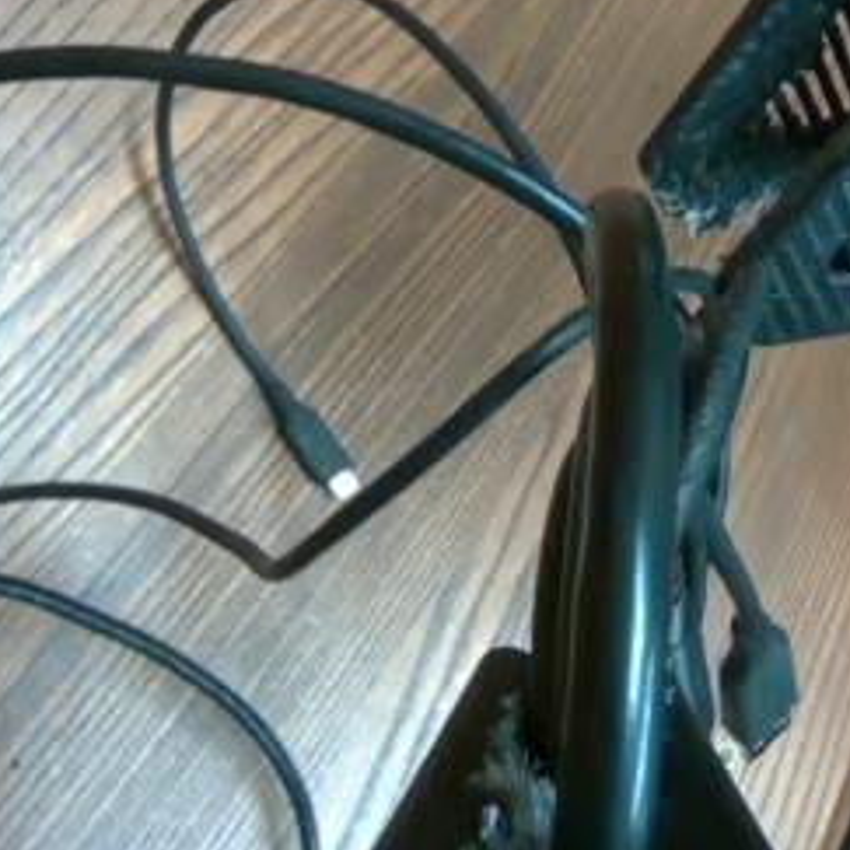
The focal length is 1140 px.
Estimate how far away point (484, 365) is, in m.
0.396
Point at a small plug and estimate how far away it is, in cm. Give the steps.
Position in the image: (309, 445)
Edges: (276, 398), (352, 494)
Size in pixels = √((352 − 276)² + (494 − 398)²) = 122 px
Physical size ≈ 3.9 cm
Depth = focal length × physical size / size in pixels = 1140 × 3.9 / 122 = 36.4 cm
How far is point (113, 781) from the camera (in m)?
0.308
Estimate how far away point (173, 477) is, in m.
0.331
